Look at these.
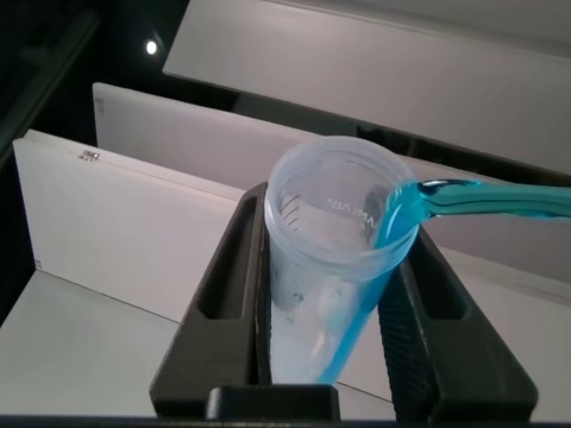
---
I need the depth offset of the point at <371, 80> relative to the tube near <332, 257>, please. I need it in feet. 4.3 feet
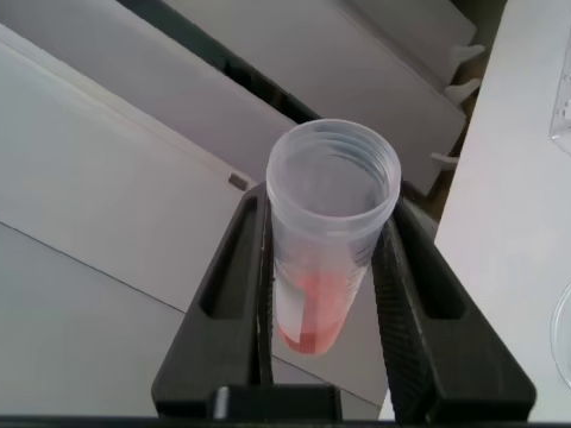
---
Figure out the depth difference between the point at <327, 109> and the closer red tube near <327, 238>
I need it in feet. 4.6 feet
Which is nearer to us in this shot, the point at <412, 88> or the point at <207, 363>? The point at <207, 363>
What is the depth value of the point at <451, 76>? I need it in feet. 6.6 feet
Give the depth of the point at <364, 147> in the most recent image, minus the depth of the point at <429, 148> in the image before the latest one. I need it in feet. -4.3 feet
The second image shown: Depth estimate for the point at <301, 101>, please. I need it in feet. 4.8 feet
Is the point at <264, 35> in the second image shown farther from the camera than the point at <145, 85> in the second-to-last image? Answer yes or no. No
